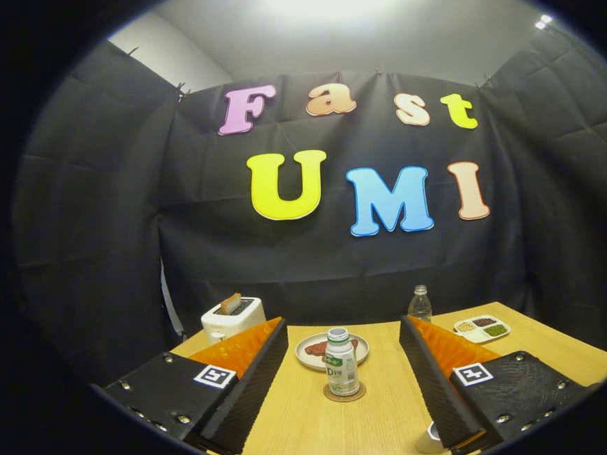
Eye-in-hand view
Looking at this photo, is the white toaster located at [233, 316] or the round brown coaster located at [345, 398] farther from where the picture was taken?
the white toaster
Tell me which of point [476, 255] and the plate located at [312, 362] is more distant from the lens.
point [476, 255]
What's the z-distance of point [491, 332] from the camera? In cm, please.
39.2 cm
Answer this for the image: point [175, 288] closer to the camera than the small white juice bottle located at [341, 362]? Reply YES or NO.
NO
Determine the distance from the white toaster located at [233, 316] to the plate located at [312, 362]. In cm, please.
23.7 cm
